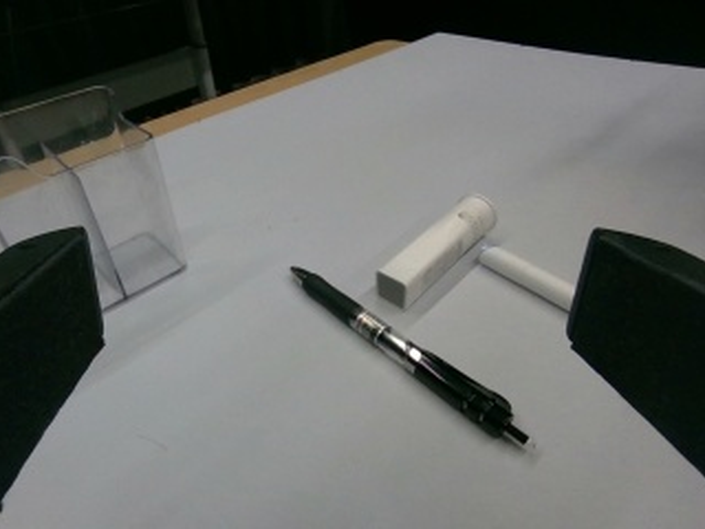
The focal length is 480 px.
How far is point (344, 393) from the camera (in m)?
0.214
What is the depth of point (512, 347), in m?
0.226
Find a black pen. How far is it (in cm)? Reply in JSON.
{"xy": [470, 397], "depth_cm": 19.6}
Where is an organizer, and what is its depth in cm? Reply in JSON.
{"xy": [95, 181], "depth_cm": 23.2}
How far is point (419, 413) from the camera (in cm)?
20.3
